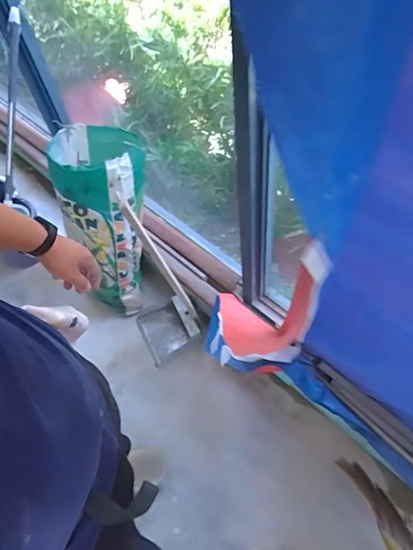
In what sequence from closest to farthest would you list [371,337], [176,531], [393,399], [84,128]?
1. [371,337]
2. [393,399]
3. [176,531]
4. [84,128]

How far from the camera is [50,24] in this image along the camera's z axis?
2.27 metres

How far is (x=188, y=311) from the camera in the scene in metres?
1.46

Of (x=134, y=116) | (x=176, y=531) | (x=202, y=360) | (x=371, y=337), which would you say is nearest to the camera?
(x=371, y=337)

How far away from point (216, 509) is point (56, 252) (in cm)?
95.7

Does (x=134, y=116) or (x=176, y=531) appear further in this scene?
(x=134, y=116)

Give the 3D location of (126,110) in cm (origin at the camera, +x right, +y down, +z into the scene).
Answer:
(-40.2, -83.7, 202.9)

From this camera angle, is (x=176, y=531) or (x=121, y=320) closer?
(x=176, y=531)

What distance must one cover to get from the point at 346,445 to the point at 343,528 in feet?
0.70

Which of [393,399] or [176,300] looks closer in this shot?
[393,399]

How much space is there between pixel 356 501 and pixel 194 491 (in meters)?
0.47

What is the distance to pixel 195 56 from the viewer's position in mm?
1569

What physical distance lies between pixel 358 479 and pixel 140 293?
38.05 inches

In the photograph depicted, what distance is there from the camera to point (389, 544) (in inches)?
34.89

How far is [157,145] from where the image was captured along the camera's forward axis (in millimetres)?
1815

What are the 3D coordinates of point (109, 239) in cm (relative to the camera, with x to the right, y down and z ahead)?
(-31.5, -11.7, 134.1)

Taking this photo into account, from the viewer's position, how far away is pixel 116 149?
1.39m

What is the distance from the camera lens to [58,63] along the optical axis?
2447 millimetres

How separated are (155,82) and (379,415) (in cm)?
167.2

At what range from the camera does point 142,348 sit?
1.52 metres

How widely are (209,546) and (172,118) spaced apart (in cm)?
174.5

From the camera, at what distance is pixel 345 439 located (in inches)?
48.95

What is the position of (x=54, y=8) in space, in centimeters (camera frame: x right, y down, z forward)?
(-79.6, -140.8, 210.0)
